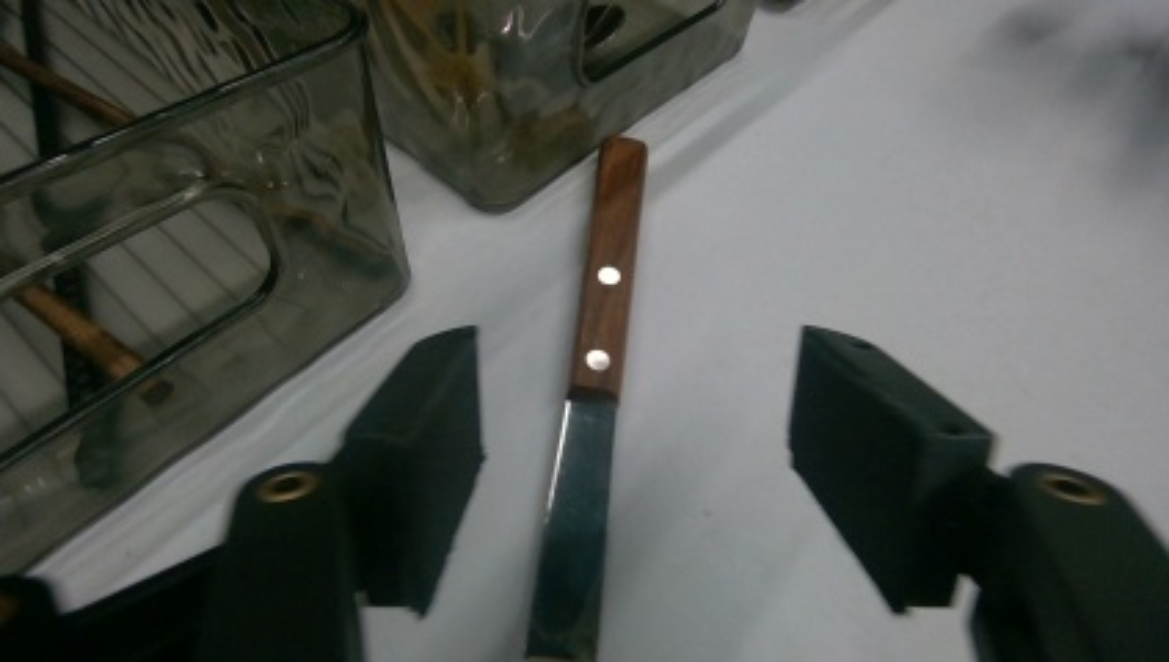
The brown wooden handle located at (607, 282) is at a depth of 0.166 m.
The knife located at (569, 572) is at a depth of 0.129 m.
To grasp the brown wooden handle located at (607, 282), the gripper must open about 0.014 m.
